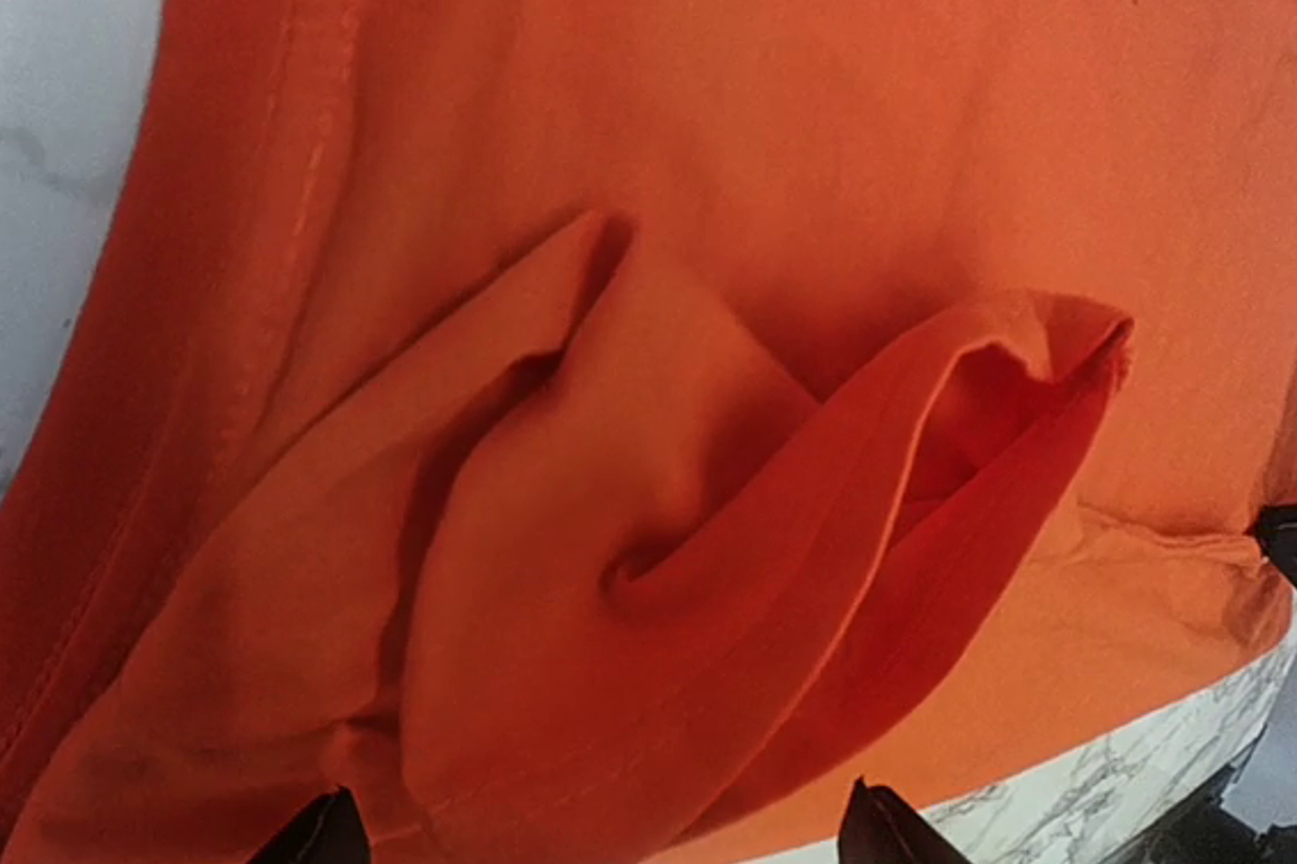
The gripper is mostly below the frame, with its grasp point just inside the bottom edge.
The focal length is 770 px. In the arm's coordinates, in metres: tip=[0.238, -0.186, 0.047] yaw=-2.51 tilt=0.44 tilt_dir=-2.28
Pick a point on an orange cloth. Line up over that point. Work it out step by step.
Orange cloth: pixel (578, 397)
Going straight down, the gripper lands at: (514, 692)
Offset right in the image ≈ 0.008 m
Offset up in the image ≈ 0.053 m
Image right, in the arm's axes = (cos(yaw), sin(yaw)) = (cos(-2.51), sin(-2.51)) = (-0.807, -0.590)
Image up, in the arm's axes = (-sin(yaw), cos(yaw)) = (0.590, -0.807)
Move = offset right × image right + offset up × image up = 0.008 × (-0.807, -0.590) + 0.053 × (0.590, -0.807) = (0.025, -0.047) m
Target = tip + move = (0.238, -0.186) + (0.025, -0.047) = (0.263, -0.233) m
Length of the move = √(0.025² + (-0.047)²) = 0.053 m
Lined up before moving (within 0.02 m)? 0.053 ≥ 0.02, so no
